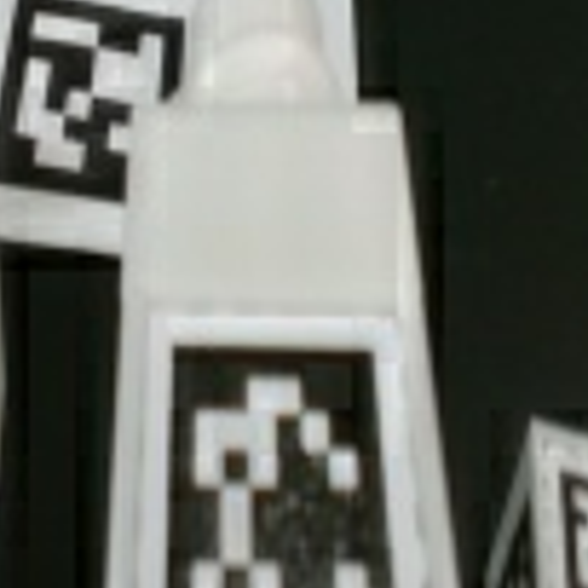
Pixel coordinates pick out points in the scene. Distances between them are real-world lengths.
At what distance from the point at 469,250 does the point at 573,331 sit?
1.09 inches

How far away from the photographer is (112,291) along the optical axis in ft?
0.707

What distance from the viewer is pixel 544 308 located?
23.5 centimetres

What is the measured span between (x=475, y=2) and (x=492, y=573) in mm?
128

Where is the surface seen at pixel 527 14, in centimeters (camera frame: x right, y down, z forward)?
(7.1, -4.8, 28.8)

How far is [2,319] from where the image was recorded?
20.7 cm

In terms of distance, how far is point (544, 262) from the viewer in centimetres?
24.3

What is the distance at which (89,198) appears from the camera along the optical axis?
0.227 m

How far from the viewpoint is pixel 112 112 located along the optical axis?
0.793 ft

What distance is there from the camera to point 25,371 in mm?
201

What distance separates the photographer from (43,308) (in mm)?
210

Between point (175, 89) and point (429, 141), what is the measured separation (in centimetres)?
7.0

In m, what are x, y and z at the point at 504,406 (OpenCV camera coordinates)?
(0.050, 0.015, 0.219)

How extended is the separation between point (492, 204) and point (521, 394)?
3.8 centimetres

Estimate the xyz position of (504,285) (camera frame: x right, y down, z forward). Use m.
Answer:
(0.053, -0.001, 0.237)

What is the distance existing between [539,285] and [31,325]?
0.127 metres

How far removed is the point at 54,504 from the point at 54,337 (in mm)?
27

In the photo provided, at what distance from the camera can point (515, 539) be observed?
0.179 meters
